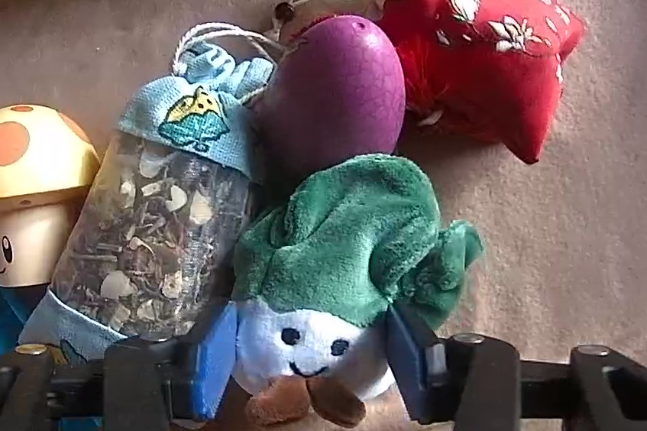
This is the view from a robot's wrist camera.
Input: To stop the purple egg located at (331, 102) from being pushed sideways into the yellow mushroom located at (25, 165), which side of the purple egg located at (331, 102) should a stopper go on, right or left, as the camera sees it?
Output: left
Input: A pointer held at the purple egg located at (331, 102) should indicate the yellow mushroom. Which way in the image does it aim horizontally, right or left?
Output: left
